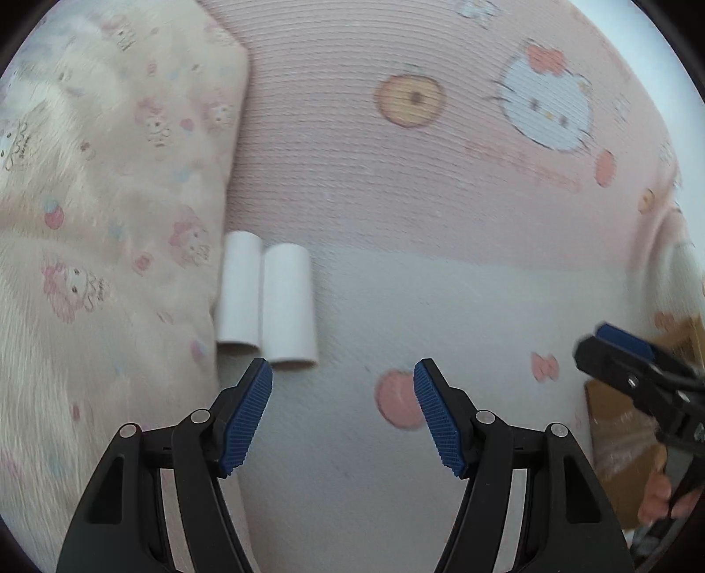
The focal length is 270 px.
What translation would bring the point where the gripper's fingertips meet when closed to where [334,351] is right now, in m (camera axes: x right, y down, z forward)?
(-0.013, 0.021, 0.124)

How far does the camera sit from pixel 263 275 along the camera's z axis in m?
0.243

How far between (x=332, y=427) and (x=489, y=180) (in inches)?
12.85

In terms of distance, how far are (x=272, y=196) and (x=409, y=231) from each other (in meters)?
0.167

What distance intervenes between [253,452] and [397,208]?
0.296 m

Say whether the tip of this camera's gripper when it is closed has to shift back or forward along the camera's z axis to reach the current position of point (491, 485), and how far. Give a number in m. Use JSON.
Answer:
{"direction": "back", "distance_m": 0.085}

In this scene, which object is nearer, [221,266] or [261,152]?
[221,266]

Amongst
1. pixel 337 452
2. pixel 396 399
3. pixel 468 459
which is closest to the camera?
pixel 468 459

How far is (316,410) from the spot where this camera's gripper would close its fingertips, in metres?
0.122

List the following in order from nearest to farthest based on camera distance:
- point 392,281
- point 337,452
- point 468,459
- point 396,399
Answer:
1. point 468,459
2. point 337,452
3. point 396,399
4. point 392,281

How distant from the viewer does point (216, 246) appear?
8.29 inches

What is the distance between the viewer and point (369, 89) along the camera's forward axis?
228mm

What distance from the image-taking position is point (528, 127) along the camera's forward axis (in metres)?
0.235

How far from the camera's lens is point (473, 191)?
0.290 m

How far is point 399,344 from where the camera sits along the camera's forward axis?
0.269m

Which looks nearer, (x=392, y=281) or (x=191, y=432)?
(x=191, y=432)

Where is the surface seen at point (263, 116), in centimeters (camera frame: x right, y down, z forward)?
(-9.6, -20.0, 24.8)

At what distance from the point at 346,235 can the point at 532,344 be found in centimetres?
28.2

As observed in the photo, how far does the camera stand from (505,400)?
9.91 inches

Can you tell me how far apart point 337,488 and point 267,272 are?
0.683 feet

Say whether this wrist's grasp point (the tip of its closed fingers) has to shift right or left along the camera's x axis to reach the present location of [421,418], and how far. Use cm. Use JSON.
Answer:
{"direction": "right", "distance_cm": 7.0}

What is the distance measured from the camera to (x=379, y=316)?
0.280m

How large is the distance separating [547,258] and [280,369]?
40.9 centimetres

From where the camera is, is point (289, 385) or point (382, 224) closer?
point (289, 385)

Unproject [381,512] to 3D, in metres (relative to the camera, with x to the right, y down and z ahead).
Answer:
(0.030, 0.198, 0.184)

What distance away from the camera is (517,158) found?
0.261 meters

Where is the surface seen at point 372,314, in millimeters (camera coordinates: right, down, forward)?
(26, 22, 280)
